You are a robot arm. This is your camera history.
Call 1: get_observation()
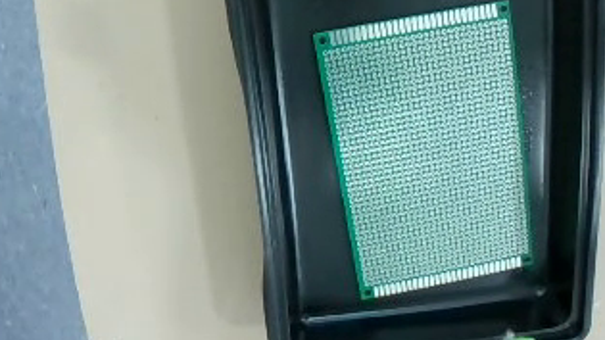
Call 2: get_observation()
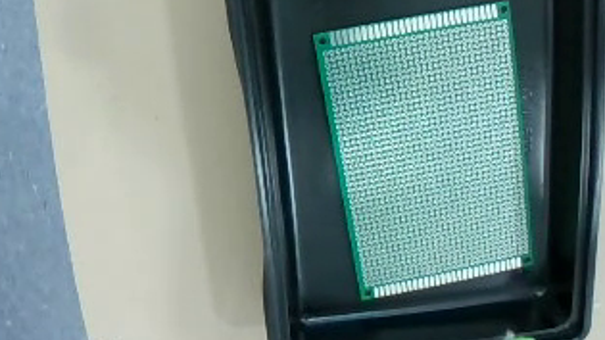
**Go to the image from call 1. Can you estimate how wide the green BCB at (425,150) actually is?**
8.0 cm

